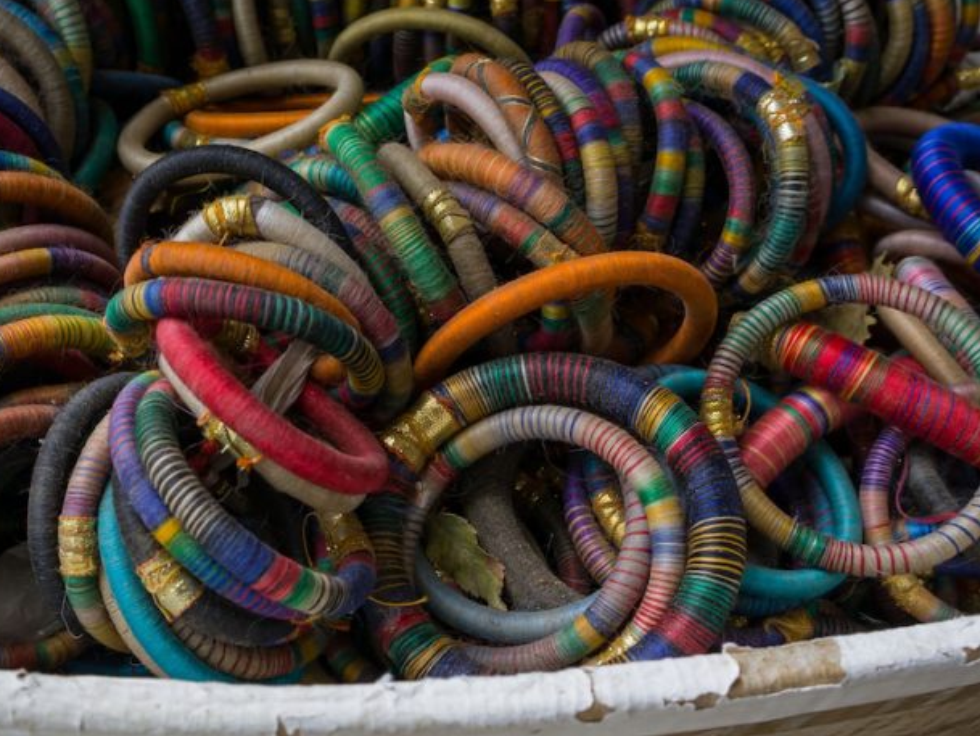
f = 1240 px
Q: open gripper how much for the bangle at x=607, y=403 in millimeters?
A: 94
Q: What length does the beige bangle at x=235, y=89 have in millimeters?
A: 95
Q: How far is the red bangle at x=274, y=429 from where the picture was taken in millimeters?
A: 284
